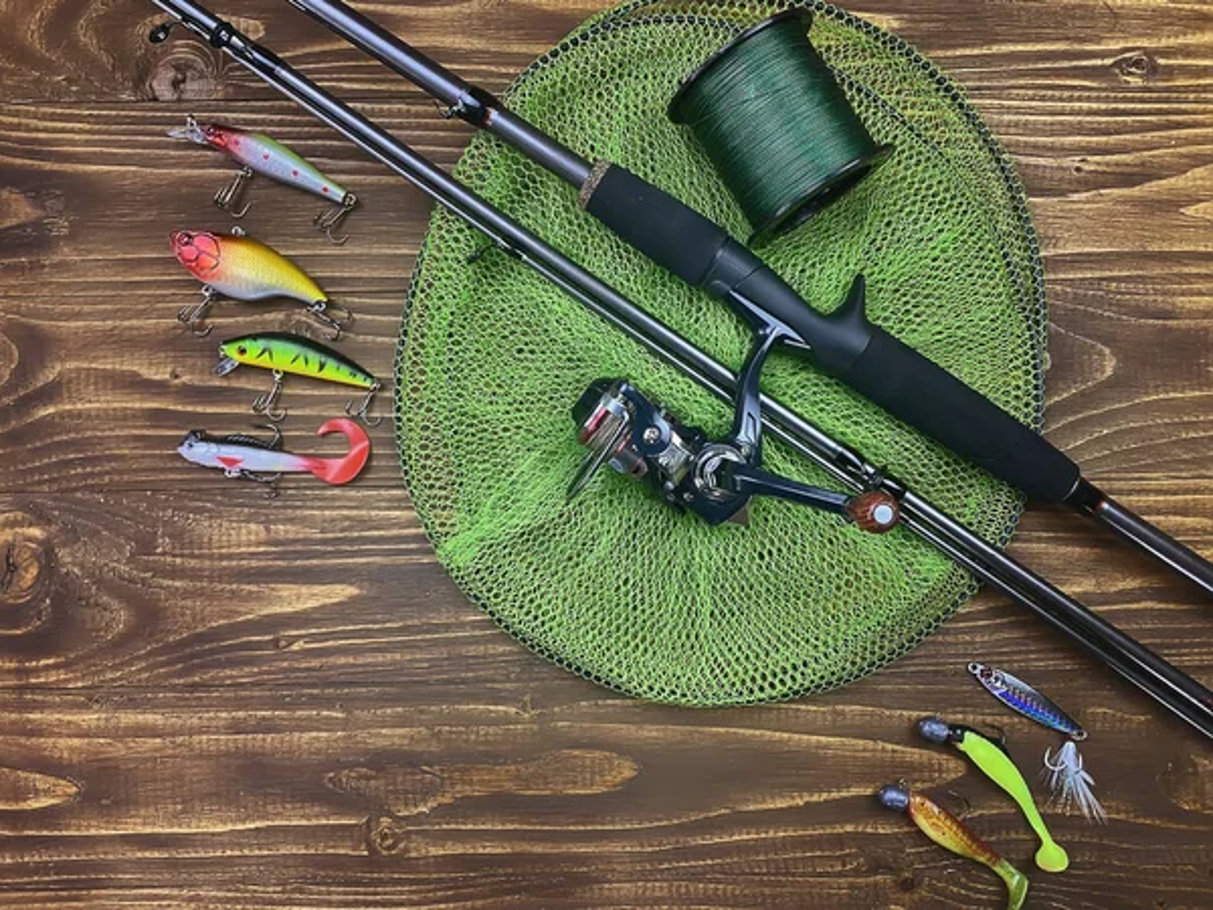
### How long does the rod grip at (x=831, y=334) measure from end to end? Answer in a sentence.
It's about 25.3 cm long.

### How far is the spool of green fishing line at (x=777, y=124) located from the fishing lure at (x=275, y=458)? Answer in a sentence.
My estimate is 28.1 cm.

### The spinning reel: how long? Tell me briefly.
Looks like 14.7 cm.

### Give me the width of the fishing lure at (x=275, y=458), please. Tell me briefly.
Approximately 2.7 cm.

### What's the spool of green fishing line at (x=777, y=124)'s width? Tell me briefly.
8.3 cm wide.

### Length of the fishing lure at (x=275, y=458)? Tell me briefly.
9.1 cm, roughly.

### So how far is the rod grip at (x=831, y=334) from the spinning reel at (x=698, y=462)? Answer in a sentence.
My estimate is 8.3 cm.

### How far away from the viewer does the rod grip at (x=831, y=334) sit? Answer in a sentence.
The depth is 62.3 cm.

